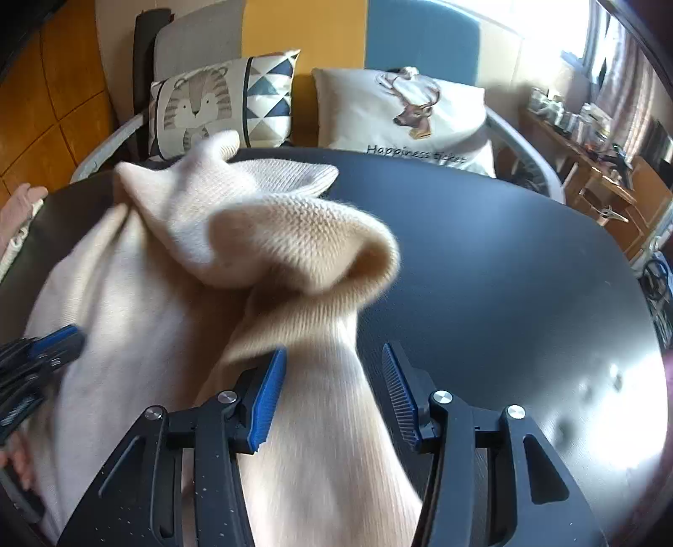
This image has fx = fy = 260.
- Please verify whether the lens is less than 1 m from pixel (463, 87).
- Yes.
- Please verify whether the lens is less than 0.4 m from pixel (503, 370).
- Yes.
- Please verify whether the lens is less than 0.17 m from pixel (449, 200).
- No.
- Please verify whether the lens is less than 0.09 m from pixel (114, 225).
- No.
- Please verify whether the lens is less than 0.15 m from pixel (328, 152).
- No.
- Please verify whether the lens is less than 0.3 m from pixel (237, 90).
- No.
